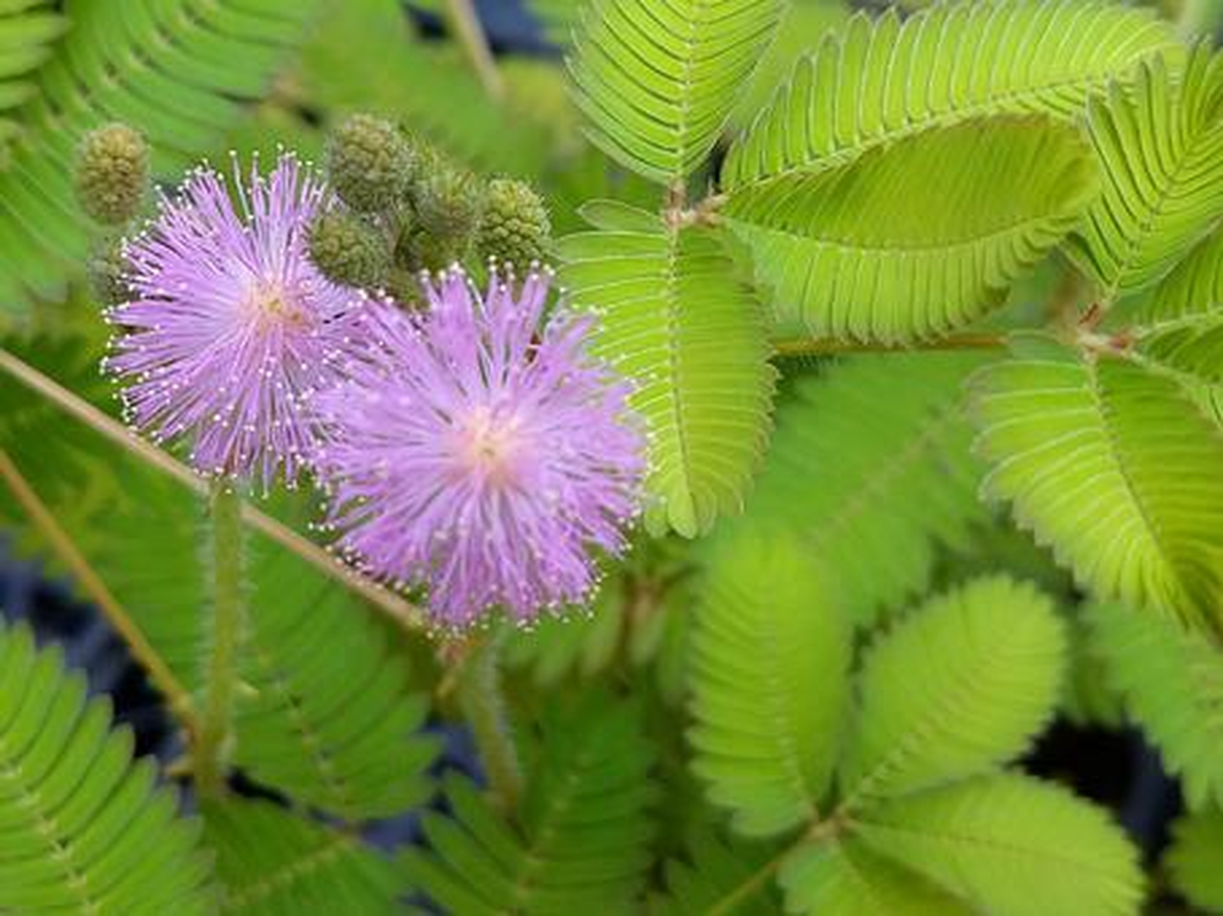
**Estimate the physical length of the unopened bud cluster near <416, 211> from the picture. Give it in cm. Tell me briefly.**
Looks like 1.3cm.

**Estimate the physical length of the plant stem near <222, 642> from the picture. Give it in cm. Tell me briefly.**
Looks like 2.0cm.

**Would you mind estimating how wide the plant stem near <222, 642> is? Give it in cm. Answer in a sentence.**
I'd estimate 0.2cm.

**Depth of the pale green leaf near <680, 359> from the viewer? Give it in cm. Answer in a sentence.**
It's roughly 14.9cm from the lens.

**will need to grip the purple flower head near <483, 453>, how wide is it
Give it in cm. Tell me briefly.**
Something like 1.9cm.

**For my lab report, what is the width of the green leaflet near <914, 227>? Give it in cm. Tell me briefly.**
Maybe 1.1cm.

